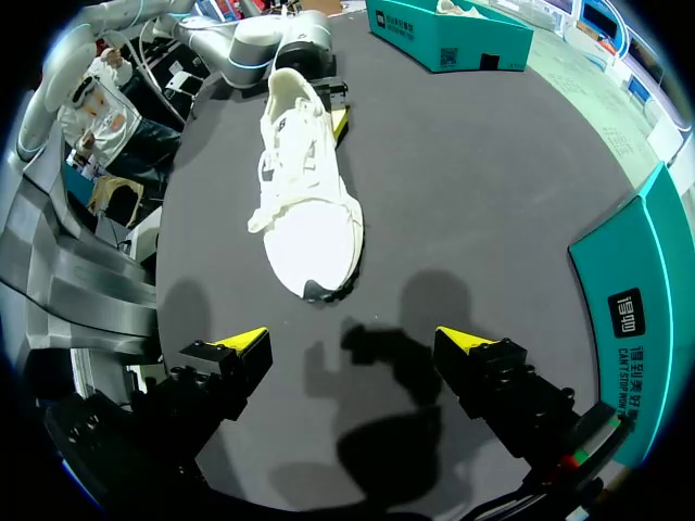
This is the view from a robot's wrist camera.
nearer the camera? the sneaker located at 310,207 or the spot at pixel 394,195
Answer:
the sneaker located at 310,207
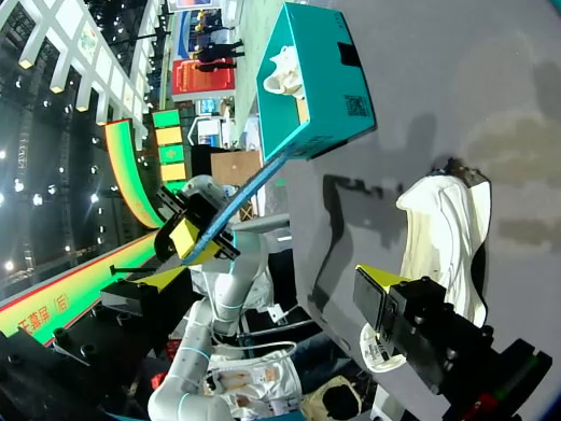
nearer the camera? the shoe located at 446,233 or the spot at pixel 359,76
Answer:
the shoe located at 446,233
